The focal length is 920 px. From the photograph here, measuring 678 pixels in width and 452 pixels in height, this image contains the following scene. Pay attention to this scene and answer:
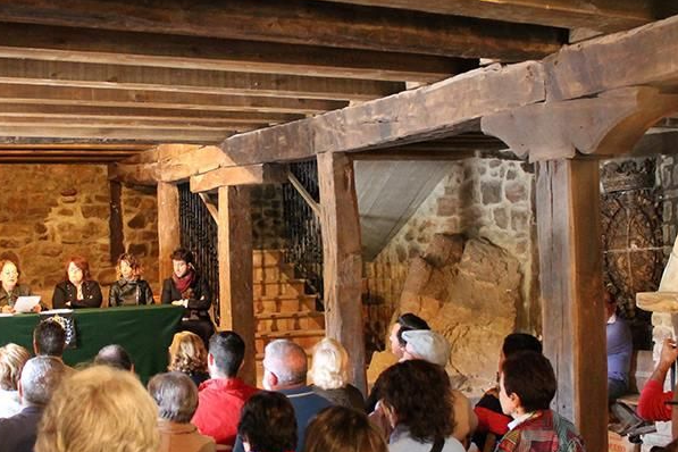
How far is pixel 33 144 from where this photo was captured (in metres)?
7.97

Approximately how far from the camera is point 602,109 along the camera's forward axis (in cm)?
444

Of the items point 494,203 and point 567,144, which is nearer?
point 567,144

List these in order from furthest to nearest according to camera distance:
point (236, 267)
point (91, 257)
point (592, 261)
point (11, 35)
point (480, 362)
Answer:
point (91, 257)
point (480, 362)
point (236, 267)
point (592, 261)
point (11, 35)

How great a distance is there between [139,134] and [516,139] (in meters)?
3.40

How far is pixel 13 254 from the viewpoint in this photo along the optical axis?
10358 millimetres

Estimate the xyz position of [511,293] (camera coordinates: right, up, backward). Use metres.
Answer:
(1.67, -0.66, -9.19)

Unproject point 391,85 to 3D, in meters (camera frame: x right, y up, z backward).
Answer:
(0.32, 0.88, -5.86)

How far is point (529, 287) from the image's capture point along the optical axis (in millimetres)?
9144

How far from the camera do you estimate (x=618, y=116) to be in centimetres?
437

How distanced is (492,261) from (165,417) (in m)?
6.49

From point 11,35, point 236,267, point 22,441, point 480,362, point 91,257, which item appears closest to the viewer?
point 22,441

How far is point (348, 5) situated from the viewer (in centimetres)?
398

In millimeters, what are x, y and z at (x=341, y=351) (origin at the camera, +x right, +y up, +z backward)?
(9, -583, -4298)

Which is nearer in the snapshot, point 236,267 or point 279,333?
point 236,267

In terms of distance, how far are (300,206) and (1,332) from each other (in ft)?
15.3

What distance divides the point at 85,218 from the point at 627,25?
801cm

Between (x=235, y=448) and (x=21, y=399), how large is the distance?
38.7 inches

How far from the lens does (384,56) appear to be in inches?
195

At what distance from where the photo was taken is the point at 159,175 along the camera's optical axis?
9136mm

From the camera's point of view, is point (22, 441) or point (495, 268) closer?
point (22, 441)

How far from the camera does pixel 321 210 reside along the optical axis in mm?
6620

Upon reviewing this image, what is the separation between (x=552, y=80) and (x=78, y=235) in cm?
750
